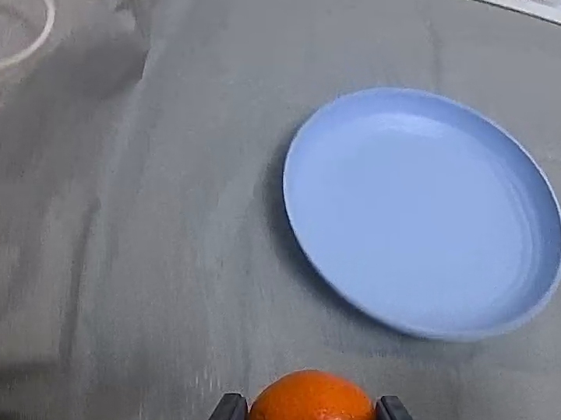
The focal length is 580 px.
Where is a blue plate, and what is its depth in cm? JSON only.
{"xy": [415, 203], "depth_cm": 38.5}
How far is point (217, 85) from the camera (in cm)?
41.8
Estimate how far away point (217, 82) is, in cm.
42.0
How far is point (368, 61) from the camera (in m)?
0.457
